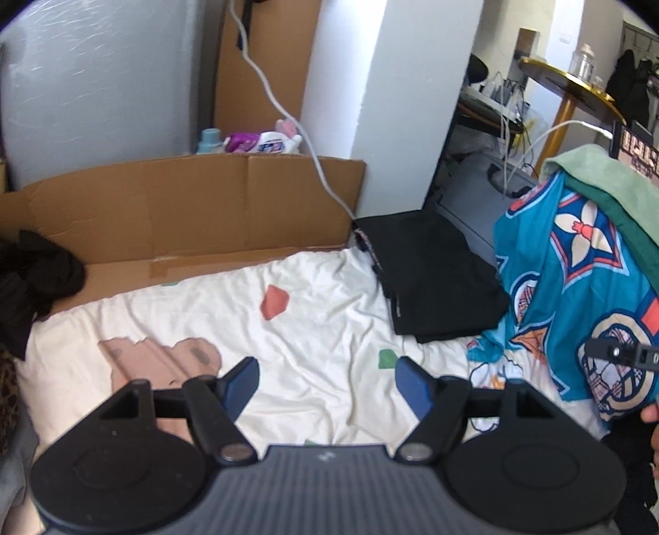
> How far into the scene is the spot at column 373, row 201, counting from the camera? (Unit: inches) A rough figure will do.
~26 inches
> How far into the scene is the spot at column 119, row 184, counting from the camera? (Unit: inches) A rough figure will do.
~18 inches
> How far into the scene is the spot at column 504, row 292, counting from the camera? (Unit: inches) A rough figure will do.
~22 inches
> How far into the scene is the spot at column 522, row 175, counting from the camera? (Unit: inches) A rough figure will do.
~28 inches
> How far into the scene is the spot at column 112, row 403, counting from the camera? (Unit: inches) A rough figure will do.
~3 inches
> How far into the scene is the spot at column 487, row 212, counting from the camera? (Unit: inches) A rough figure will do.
~30 inches
